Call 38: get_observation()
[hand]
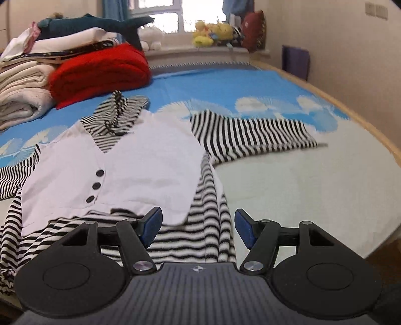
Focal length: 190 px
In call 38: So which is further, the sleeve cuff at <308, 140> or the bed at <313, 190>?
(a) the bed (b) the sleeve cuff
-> (b) the sleeve cuff
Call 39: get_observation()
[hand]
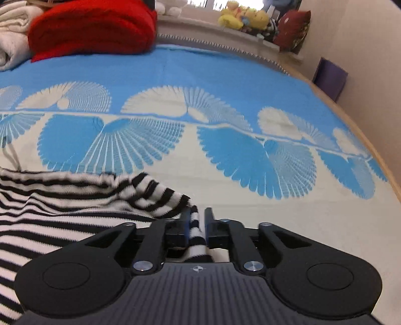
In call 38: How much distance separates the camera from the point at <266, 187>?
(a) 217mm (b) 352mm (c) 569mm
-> (b) 352mm
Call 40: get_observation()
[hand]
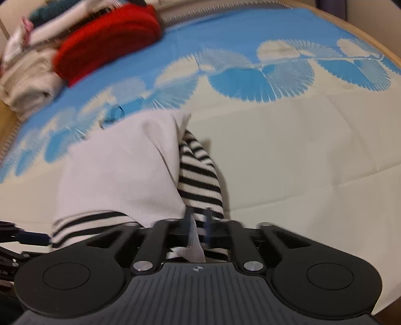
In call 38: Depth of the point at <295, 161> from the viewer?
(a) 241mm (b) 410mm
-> (b) 410mm
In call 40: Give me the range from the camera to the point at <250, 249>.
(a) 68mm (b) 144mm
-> (a) 68mm
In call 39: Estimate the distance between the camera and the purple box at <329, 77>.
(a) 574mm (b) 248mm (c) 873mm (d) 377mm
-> (c) 873mm
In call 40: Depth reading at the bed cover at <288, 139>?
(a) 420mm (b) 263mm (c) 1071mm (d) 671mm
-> (b) 263mm
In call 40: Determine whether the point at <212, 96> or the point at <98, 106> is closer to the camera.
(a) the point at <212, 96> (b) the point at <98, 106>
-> (a) the point at <212, 96>
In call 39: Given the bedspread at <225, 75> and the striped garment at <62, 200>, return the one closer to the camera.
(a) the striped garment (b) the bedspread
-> (a) the striped garment
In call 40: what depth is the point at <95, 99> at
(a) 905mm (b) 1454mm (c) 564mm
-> (c) 564mm
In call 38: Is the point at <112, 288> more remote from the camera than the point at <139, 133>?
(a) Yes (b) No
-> (b) No
